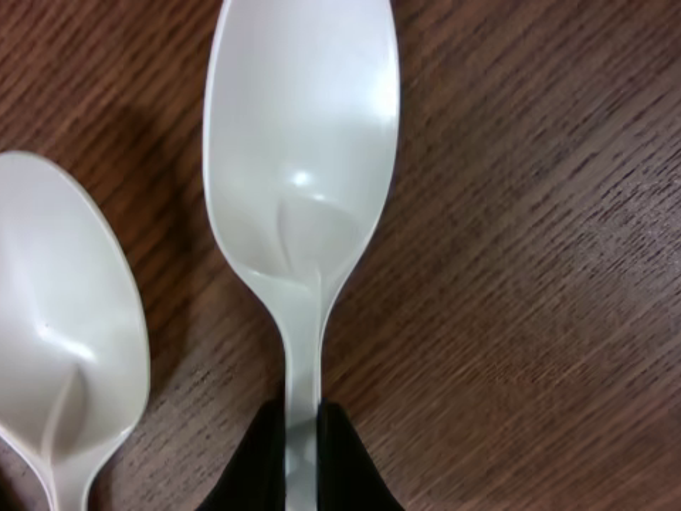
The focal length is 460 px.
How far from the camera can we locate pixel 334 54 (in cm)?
8.2

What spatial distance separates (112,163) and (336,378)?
0.062 m

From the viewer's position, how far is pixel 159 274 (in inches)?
3.49

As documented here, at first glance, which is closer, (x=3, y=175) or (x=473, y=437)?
(x=3, y=175)

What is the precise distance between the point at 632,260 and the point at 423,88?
5.5cm

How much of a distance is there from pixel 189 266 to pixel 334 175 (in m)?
0.033

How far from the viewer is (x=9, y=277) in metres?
0.076

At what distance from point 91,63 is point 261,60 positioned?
0.105ft

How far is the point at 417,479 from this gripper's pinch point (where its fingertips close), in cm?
3.0

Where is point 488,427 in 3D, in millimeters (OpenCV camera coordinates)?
(31, 37, 101)

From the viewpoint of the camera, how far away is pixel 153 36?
0.267 feet

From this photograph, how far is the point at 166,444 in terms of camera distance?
0.095 metres

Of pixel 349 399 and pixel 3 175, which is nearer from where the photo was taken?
pixel 3 175

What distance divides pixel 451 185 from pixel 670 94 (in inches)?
1.75

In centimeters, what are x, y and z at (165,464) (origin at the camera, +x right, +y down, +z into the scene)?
(-3.8, 4.5, 9.6)

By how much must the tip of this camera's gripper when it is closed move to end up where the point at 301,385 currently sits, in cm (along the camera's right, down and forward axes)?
(0.0, -0.8, 0.0)

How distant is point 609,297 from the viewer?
0.099m

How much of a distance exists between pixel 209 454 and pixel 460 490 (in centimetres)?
5.6

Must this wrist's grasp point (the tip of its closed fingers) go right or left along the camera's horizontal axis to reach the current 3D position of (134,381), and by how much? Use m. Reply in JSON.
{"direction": "left", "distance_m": 0.031}

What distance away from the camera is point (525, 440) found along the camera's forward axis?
4.04 inches

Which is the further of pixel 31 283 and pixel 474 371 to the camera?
pixel 474 371

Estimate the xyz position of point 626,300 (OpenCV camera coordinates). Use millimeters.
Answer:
(58, 9, 99)

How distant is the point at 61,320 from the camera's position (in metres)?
0.081

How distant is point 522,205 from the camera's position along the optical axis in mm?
93
